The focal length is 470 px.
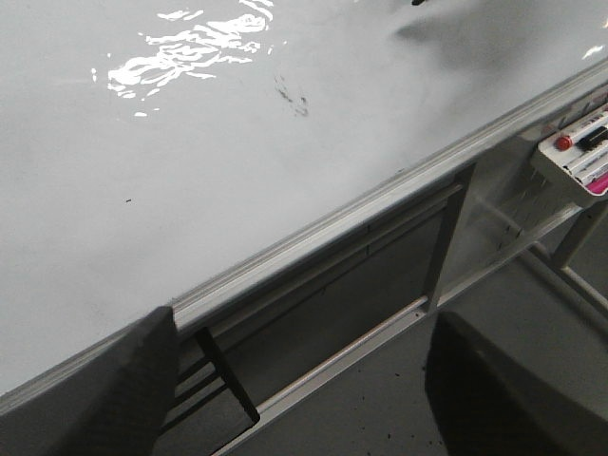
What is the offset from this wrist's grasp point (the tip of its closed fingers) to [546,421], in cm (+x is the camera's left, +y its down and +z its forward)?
(-3.7, -0.1, -4.5)

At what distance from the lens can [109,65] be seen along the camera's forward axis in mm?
244

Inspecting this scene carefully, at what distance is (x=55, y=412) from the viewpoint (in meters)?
0.068

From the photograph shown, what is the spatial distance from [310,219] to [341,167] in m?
0.041

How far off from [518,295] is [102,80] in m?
1.183

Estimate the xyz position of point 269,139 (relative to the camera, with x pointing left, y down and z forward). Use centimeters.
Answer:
(2.2, -4.3, 29.0)

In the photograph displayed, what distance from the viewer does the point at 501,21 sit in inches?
13.35

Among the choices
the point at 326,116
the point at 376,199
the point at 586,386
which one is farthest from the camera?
the point at 586,386

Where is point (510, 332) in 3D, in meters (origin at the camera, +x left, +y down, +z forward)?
(-0.498, 0.297, 1.140)

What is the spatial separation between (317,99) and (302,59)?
0.085 ft

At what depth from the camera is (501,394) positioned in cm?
8.0

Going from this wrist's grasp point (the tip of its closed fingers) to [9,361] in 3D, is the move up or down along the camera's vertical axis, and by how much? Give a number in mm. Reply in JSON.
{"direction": "down", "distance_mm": 49}

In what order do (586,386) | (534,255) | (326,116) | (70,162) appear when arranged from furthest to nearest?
(534,255) → (586,386) → (326,116) → (70,162)

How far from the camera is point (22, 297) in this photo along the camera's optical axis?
0.251m

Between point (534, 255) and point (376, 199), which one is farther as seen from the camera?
point (534, 255)

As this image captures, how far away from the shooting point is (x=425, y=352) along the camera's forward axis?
1122mm

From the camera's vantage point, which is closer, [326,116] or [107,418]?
[107,418]

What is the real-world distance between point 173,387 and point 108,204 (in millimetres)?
173

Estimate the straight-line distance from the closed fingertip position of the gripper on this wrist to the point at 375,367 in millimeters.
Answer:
1063

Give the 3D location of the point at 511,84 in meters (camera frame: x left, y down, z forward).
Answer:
(-0.156, -0.094, 0.357)

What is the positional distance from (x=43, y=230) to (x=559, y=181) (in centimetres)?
49.3

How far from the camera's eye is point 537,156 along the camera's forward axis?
523mm

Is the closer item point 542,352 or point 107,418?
point 107,418

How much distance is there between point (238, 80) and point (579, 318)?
3.857ft

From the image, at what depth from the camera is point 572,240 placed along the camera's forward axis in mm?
1049

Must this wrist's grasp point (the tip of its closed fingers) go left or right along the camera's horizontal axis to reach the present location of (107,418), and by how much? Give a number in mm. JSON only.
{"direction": "left", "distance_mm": 31}

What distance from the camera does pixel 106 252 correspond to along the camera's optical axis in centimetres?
26.4
